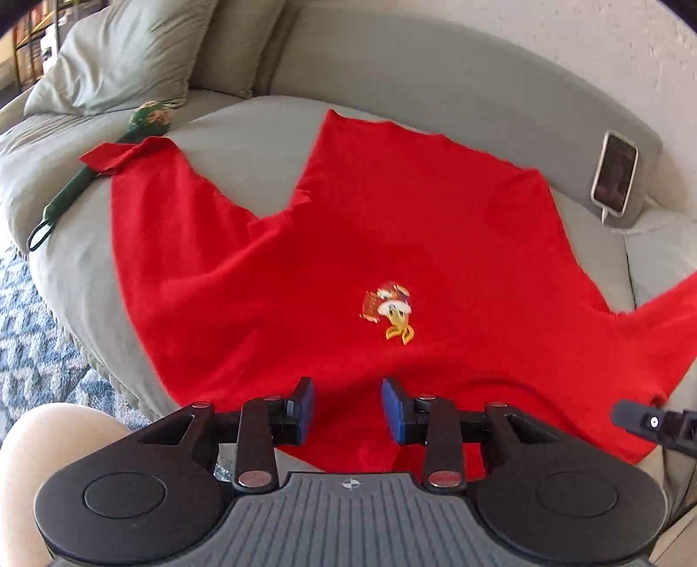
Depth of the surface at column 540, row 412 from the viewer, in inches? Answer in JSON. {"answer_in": 7.6}
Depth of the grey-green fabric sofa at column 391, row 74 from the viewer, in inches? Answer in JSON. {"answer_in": 21.1}
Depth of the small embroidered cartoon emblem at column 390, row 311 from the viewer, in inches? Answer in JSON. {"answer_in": 9.1}
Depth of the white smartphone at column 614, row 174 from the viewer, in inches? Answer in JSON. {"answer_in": 17.2}
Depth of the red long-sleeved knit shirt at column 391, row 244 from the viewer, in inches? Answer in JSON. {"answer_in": 11.6}
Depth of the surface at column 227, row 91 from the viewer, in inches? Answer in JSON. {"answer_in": 23.5}
